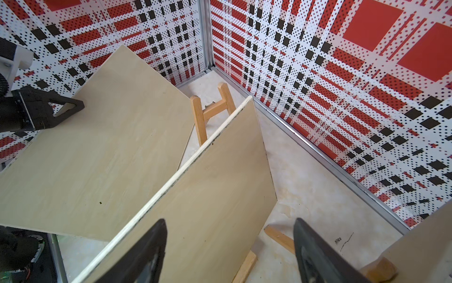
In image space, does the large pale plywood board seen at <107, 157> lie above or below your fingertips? In the image, the large pale plywood board seen at <107, 157> is above the fingertips.
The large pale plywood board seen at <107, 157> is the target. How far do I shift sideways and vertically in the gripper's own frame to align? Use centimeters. In the end effector's frame, pointing the fingers straight at the large pale plywood board seen at <107, 157> calls for a shift of 29.9 cm left and 12.4 cm down.
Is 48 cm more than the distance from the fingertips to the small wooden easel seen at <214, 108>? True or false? true
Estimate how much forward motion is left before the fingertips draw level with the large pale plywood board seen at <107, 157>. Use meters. The large pale plywood board seen at <107, 157>: 0.265 m.
